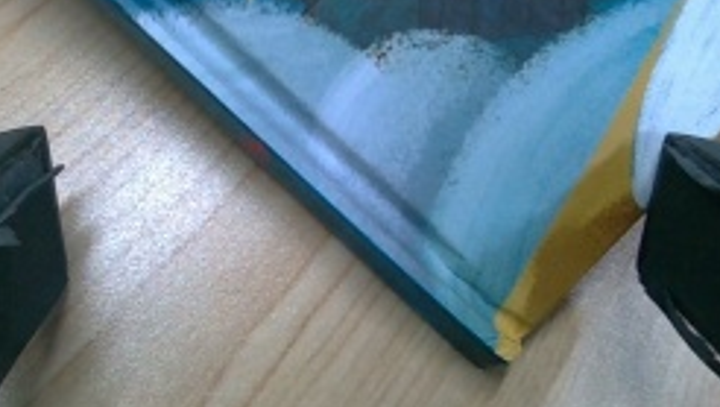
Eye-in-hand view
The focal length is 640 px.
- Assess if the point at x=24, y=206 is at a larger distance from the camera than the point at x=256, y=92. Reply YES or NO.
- NO
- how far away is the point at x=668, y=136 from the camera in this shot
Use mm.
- 91 mm
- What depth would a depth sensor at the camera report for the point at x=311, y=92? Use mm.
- 96 mm
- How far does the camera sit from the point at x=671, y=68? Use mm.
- 102 mm
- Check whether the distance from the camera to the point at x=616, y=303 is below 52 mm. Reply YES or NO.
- NO
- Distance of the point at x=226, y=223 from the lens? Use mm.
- 102 mm
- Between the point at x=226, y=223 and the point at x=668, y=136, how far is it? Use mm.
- 66 mm
